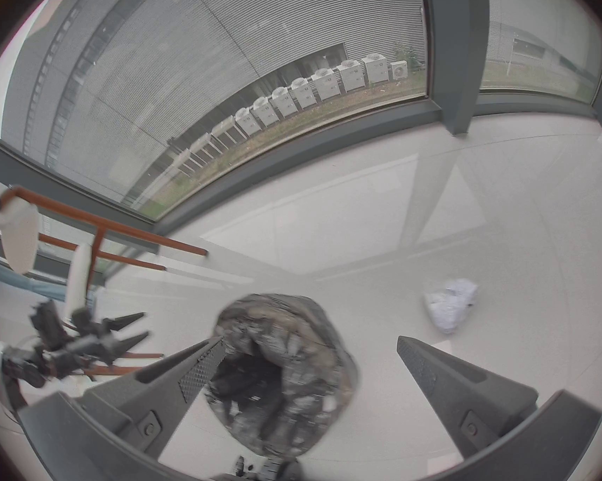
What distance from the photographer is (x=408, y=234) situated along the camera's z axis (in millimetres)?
408

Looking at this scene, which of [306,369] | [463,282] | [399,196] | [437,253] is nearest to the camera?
[306,369]

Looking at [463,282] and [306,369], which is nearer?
[306,369]

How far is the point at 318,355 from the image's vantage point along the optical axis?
0.633 feet

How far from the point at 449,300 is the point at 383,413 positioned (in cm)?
30.5

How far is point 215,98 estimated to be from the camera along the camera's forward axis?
437 mm

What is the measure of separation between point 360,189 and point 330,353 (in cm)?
43.7

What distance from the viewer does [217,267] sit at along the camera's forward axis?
2.080ft

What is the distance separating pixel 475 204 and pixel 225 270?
790mm

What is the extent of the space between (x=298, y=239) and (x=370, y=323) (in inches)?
11.74

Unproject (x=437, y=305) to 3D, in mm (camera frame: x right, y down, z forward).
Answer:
(275, 129, 298)

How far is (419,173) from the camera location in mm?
442

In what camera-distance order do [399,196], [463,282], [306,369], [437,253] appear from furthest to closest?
1. [399,196]
2. [437,253]
3. [463,282]
4. [306,369]

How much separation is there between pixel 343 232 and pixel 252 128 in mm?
460

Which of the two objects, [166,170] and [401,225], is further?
[166,170]

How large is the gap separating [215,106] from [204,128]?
0.094 meters

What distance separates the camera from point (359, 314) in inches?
15.67

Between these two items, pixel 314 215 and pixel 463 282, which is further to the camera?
pixel 314 215

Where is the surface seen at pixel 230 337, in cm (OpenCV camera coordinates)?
(-10.7, 14.3, 24.1)

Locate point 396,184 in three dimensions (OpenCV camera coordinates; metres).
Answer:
(0.264, -0.159, 0.461)

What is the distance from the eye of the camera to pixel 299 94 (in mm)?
469

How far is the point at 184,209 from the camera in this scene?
0.777 m

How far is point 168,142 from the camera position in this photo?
52.6 cm
